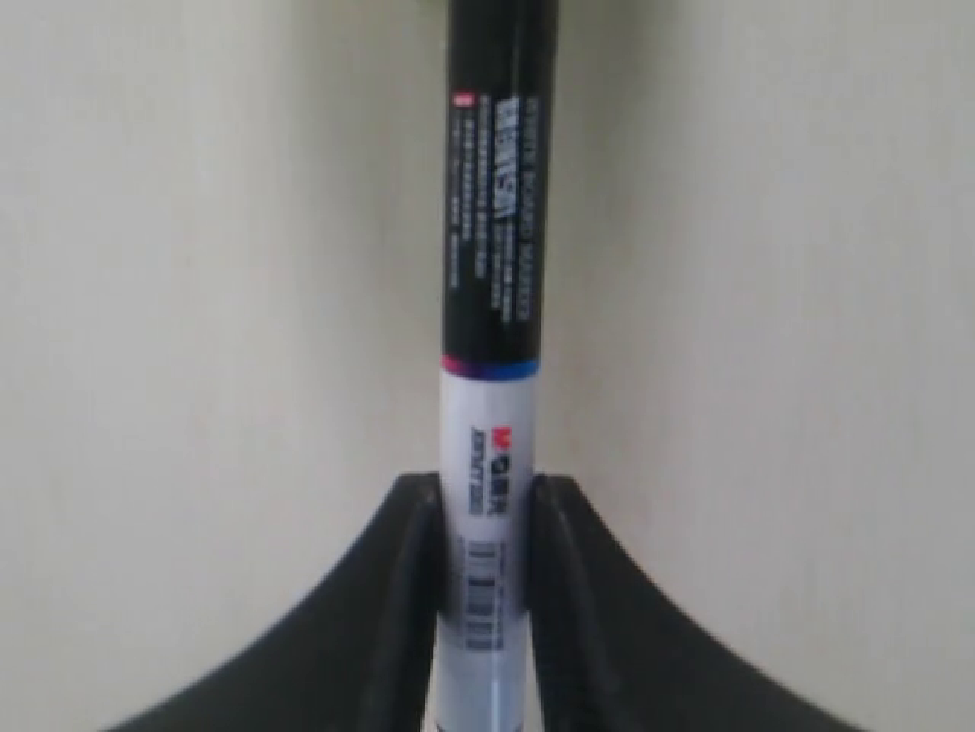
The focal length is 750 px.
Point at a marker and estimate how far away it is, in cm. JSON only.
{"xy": [503, 38], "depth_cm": 9.0}
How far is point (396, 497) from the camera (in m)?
0.105
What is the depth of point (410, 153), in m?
0.150
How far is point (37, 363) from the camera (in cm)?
20.6
